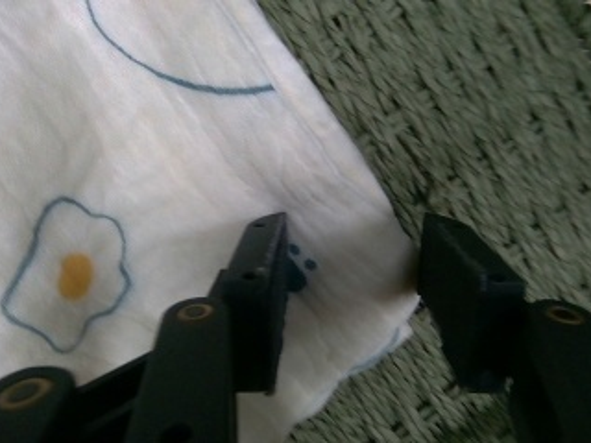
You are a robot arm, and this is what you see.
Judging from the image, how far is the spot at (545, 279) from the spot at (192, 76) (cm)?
12 centimeters
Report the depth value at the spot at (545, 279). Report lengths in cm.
12 centimeters
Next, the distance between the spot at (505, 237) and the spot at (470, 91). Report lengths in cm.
4 centimeters
